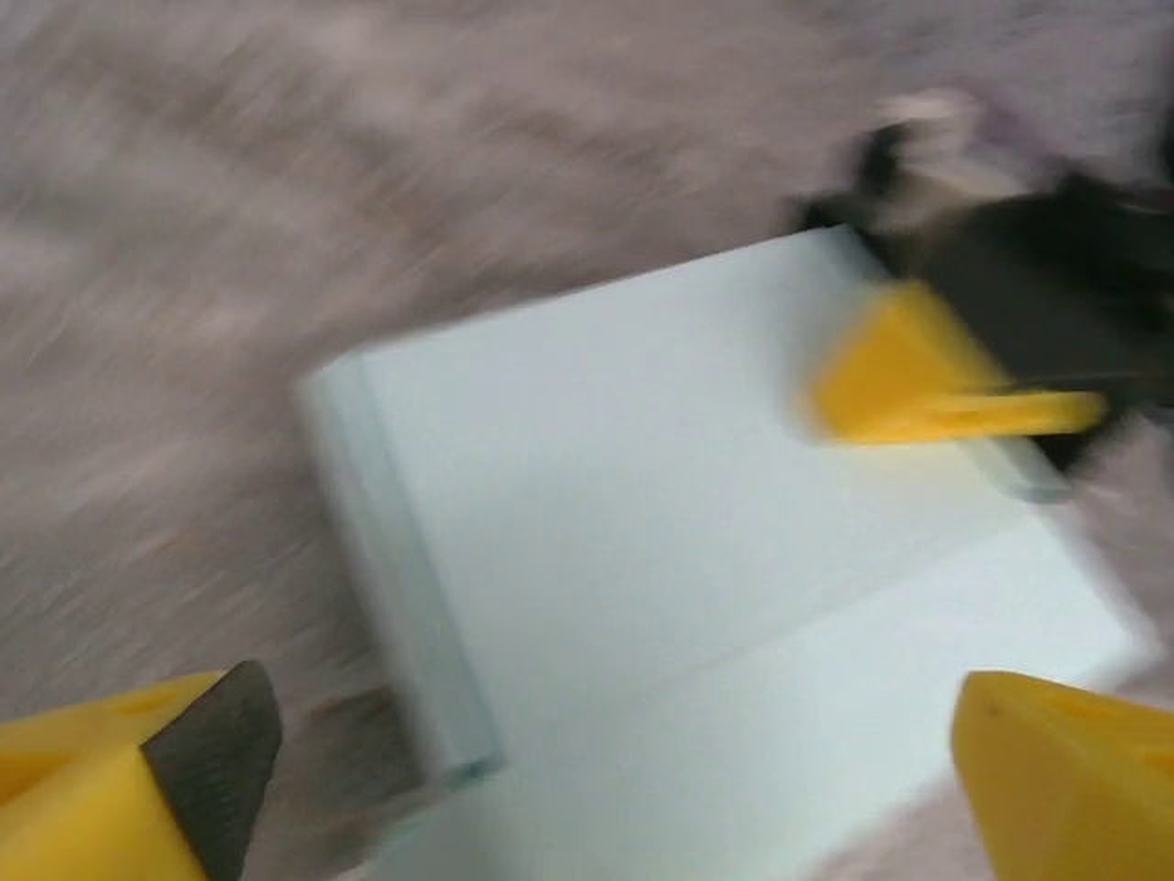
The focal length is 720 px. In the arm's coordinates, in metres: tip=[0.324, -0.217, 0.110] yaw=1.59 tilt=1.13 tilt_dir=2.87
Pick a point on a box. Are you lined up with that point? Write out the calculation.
Box: at (679, 531)
Where the gripper would land, going straight down: (380, 808)
Offset right in the picture ≈ 0.040 m
Offset up in the picture ≈ 0.052 m
Picture right, in the arm's axes = (cos(yaw), sin(yaw)) = (cos(1.59), sin(1.59)) = (-0.019, 1.000)
Picture up, in the arm's axes = (-sin(yaw), cos(yaw)) = (-1.000, -0.019)
Move = offset right · picture right + offset up · picture up = 0.040 · (-0.019, 1.000) + 0.052 · (-1.000, -0.019) = (-0.053, 0.039) m
Goal = tip + move = (0.324, -0.217) + (-0.053, 0.039) = (0.271, -0.178) m
Distance to move = √((-0.053)² + 0.039²) = 0.066 m
Lined up (within 0.02 m)? 0.066 ≥ 0.02, so no
